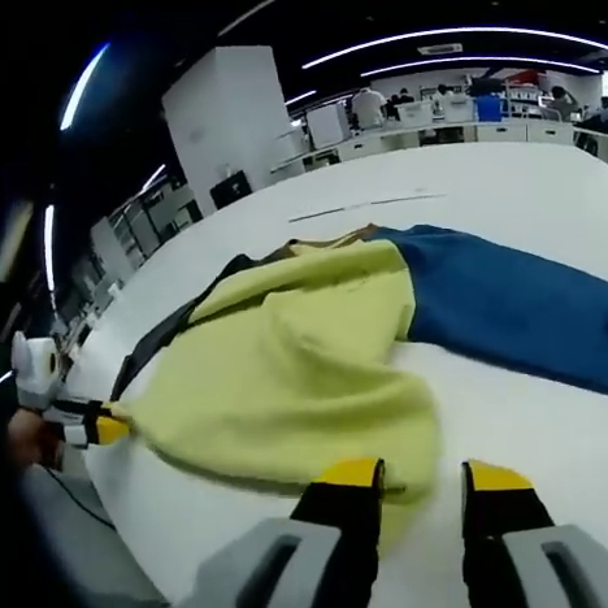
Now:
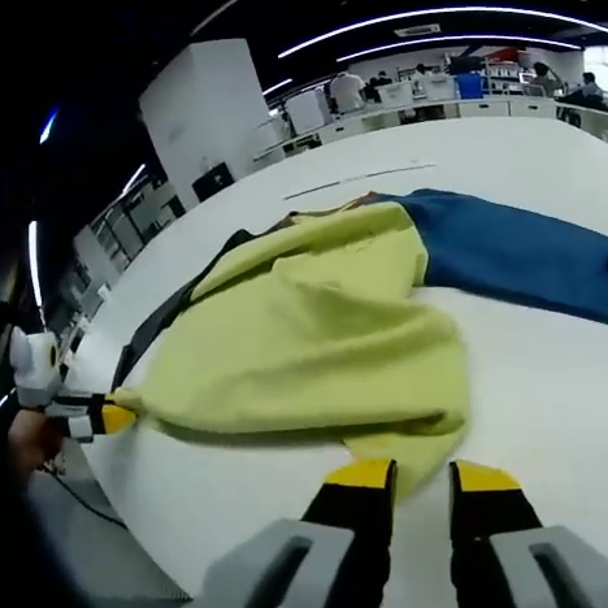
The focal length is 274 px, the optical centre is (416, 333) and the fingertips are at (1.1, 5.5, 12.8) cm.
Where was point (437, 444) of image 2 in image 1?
[401, 512]
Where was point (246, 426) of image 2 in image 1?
[228, 468]
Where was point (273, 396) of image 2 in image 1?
[254, 444]
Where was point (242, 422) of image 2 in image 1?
[225, 464]
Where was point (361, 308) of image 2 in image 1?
[335, 369]
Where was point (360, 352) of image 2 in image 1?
[332, 415]
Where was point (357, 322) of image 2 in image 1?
[331, 384]
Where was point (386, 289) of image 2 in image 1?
[365, 345]
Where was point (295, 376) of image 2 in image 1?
[274, 426]
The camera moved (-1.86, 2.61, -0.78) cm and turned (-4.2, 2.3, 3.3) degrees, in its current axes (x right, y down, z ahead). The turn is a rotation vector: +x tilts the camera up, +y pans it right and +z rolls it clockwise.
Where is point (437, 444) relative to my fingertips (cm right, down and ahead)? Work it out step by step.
Match in image 1: (401, 512)
Lens distortion: too large to triangulate
Depth by eye ≈ 12.4 cm
Right of the camera ≈ 1.0 cm
Down from the camera ≈ 5.3 cm
Offset = (right, down, depth) - fingertips = (1.0, 5.3, 12.4) - (1.1, 5.5, 12.8) = (-0.1, -0.2, -0.4) cm
If I closed now, would that point be between the fingertips? yes
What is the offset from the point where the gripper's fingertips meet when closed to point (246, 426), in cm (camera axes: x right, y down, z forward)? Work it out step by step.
Match in image 1: (228, 468)
Lens distortion: too large to triangulate
Depth by eye ≈ 14.0 cm
Right of the camera ≈ -10.6 cm
Down from the camera ≈ 5.8 cm
Offset = (right, down, depth) - fingertips = (-10.6, 5.8, 14.0) - (1.1, 5.5, 12.8) = (-11.7, 0.3, 1.2) cm
If I closed now, would that point be between the fingertips? no
